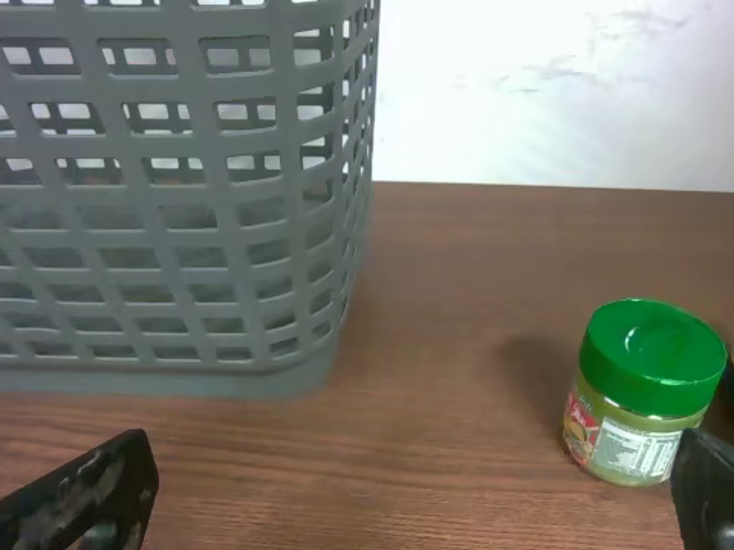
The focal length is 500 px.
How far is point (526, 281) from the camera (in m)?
0.430
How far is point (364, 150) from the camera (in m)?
0.330
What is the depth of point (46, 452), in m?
0.276
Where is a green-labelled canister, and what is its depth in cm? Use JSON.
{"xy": [653, 352], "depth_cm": 23.5}
